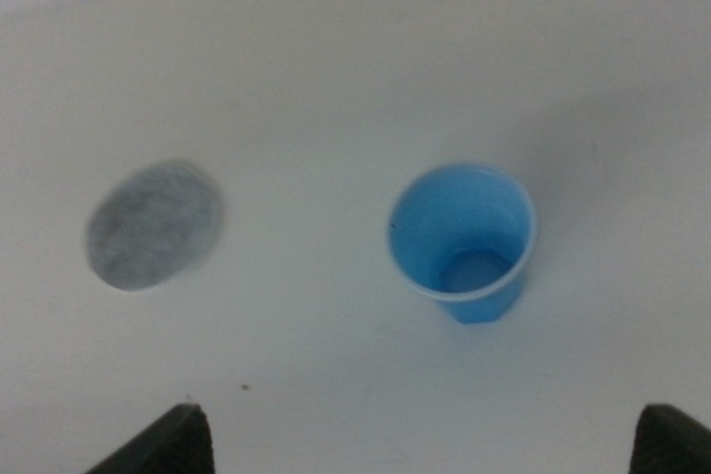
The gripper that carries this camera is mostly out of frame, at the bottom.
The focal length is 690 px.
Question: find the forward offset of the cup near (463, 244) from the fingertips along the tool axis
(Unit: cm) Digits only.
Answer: 26.2

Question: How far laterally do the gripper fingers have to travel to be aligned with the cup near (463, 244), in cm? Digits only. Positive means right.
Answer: +3.8

